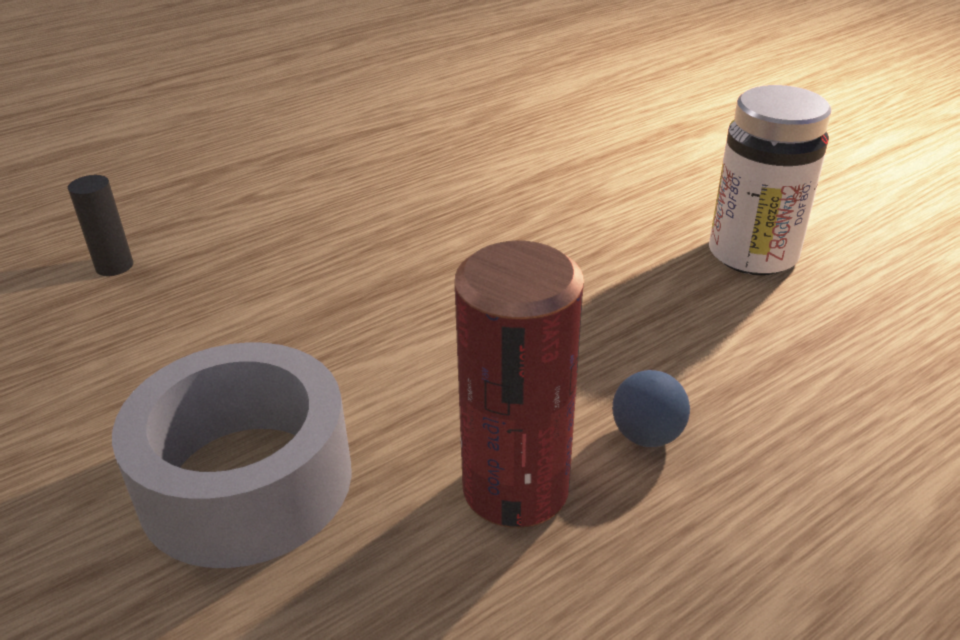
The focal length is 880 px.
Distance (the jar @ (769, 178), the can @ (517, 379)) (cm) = 26
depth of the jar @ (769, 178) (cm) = 54
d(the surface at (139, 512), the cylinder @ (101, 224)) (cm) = 24
